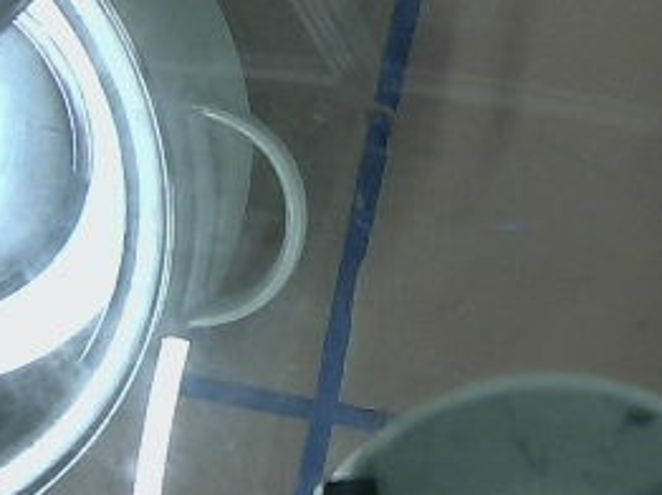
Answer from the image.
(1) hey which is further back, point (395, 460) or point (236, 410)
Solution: point (236, 410)
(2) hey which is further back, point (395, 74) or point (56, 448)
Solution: point (395, 74)
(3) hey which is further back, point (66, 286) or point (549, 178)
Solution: point (549, 178)
